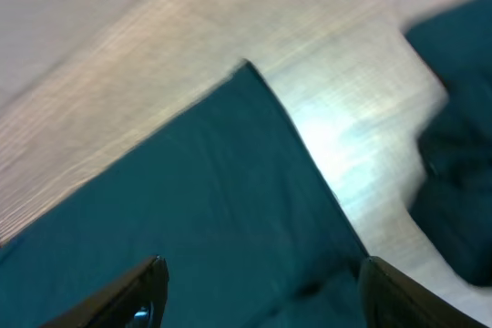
In this image, the depth of the black garment located at x=485, y=206 is roughly 22 cm.
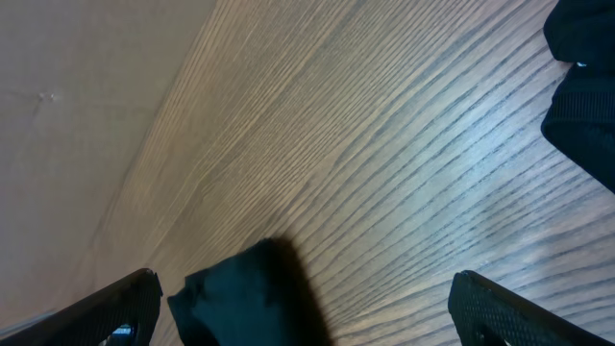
In this image, the depth of the black garment located at x=579, y=27 is roughly 16 cm.
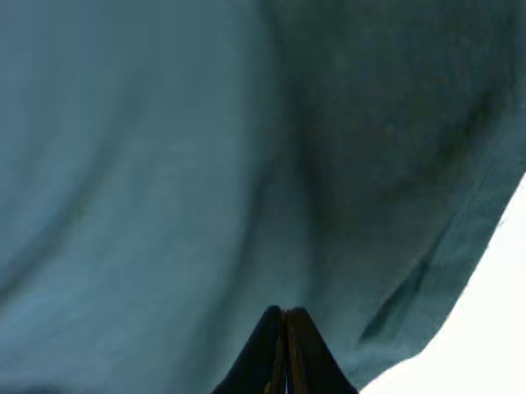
In this image, the depth of the black garment located at x=220, y=158 is roughly 14 cm.
